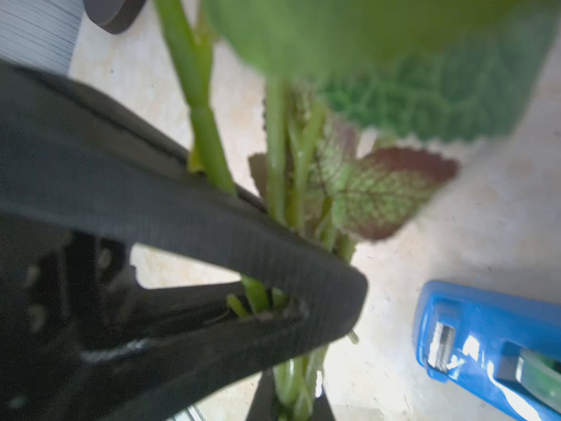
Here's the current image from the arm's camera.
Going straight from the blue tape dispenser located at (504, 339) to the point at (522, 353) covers 0.8 cm.
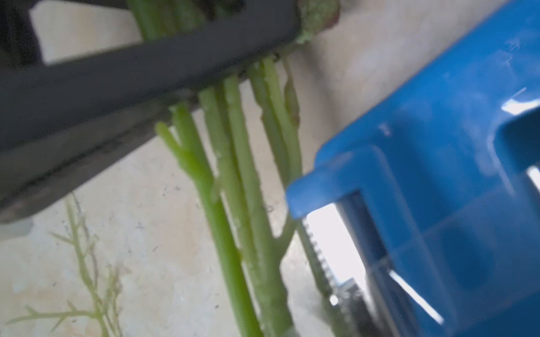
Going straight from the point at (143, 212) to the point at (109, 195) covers 2.2 cm.
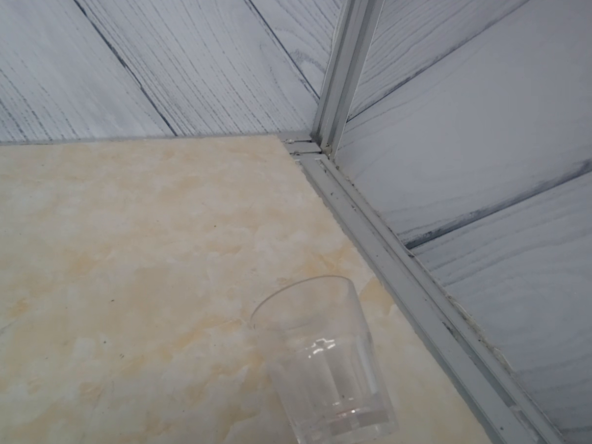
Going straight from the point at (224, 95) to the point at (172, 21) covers 8.9 cm.
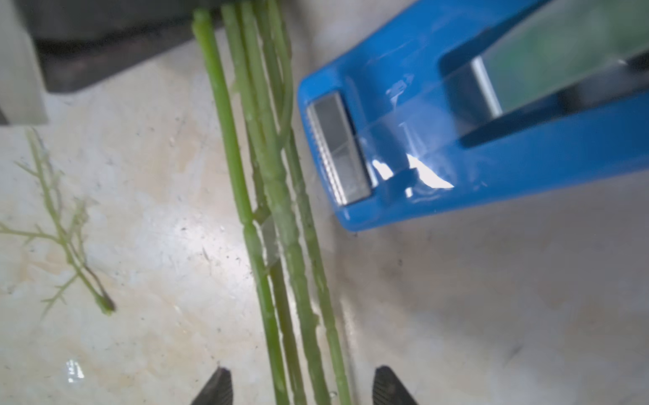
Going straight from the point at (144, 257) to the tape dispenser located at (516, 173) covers 15.6 cm.
